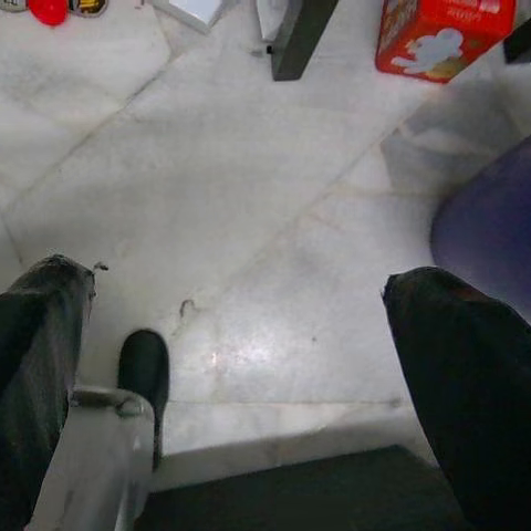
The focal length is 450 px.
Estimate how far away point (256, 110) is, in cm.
65.4
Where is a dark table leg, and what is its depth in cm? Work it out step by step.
Location: (300, 39)
Opposite edges: (279, 27), (316, 45)
Size in pixels = √((316 − 279)² + (45 − 27)²) = 41 px
True size ≈ 5.5 cm
Distance from the camera = focal length × true size ÷ size in pixels = 450 × 5.5 ÷ 41 = 60.4 cm
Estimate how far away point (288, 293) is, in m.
0.65
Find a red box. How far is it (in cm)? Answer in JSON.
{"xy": [445, 39], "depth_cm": 57.7}
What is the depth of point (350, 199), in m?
0.66
